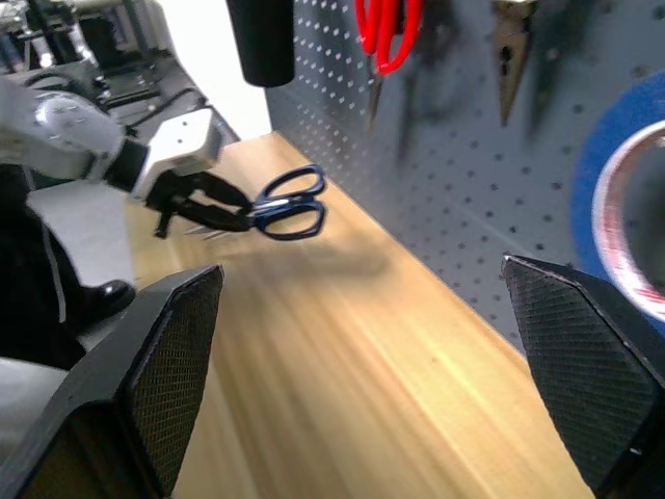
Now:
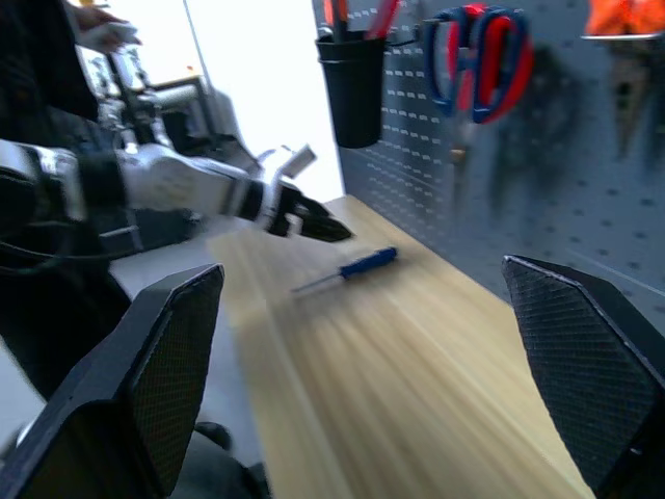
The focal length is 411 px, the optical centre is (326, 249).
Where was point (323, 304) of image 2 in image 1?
[236, 250]
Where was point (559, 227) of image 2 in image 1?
[455, 185]
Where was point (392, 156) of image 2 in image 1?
[311, 95]
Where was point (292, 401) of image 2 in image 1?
hidden
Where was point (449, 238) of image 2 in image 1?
[364, 186]
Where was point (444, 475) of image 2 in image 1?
[329, 422]
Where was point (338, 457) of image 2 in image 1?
[233, 407]
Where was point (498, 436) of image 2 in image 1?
[383, 384]
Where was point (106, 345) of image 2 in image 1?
on the gripper
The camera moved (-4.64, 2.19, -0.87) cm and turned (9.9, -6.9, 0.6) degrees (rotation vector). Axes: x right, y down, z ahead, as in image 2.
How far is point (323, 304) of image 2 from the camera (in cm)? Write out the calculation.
Same point in image 1: (236, 250)
Lens distortion: small
Without the rotation = (236, 250) rotated by (-9.9, 6.9, -0.6) degrees = (286, 322)
Shift in x = 286 - 323 = -37 px
Pixels from centre = 286 - 326 = -40 px
Depth = (focal length * move right - pixels from centre * move ahead) / shift = (411 * (-4.64) - (-40) * (-0.87)) / (-37) = (-1907.04 - 34.8) / (-37) = -1941.84 / (-37) = 52.5 cm
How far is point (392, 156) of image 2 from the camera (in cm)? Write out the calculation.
Same point in image 1: (311, 95)
Lens distortion: small
Without the rotation = (311, 95) rotated by (-9.9, 6.9, -0.6) degrees = (359, 171)
Shift in x = 359 - 392 = -33 px
Pixels from centre = 359 - 326 = 33 px
Depth = (focal length * move right - pixels from centre * move ahead) / shift = (411 * (-4.64) - 33 * (-0.87)) / (-33) = (-1907.04 - (-28.71)) / (-33) = -1878.33 / (-33) = 56.9 cm
